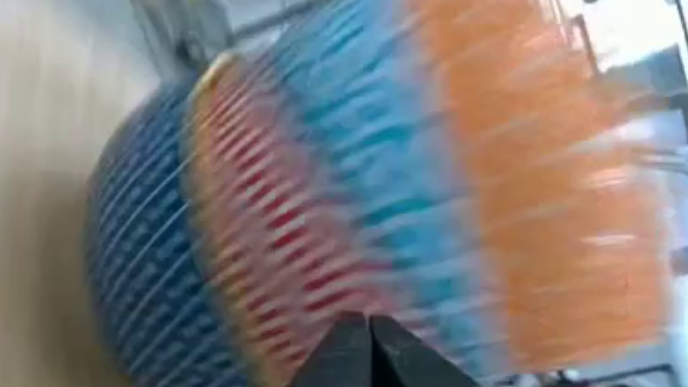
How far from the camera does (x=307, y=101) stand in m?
0.115

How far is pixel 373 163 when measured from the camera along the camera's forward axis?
108mm

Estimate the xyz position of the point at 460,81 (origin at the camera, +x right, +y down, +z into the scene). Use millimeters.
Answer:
(21, -20, 109)

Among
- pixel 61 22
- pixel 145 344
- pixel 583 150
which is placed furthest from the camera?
pixel 61 22

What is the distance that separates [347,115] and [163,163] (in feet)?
0.153

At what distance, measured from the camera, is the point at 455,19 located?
0.114 metres

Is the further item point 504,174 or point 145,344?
point 145,344

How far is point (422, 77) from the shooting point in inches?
4.31

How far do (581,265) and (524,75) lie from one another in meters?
0.037

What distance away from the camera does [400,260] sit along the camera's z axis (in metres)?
0.106

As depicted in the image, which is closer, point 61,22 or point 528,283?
point 528,283

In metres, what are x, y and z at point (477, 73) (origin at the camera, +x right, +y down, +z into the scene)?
(0.024, -0.021, 0.109)

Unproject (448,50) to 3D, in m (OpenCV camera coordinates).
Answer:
(0.019, -0.026, 0.111)

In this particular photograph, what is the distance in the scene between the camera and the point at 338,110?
112mm

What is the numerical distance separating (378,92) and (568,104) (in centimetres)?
3.4

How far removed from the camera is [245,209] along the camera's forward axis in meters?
0.118

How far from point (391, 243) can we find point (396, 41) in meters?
0.038

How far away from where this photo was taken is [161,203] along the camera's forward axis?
129 mm

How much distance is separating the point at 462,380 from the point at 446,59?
6.0 cm

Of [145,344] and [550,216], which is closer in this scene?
[550,216]

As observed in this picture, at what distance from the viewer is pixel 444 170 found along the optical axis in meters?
0.106

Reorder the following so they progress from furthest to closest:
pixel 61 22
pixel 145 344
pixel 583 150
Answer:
pixel 61 22, pixel 145 344, pixel 583 150
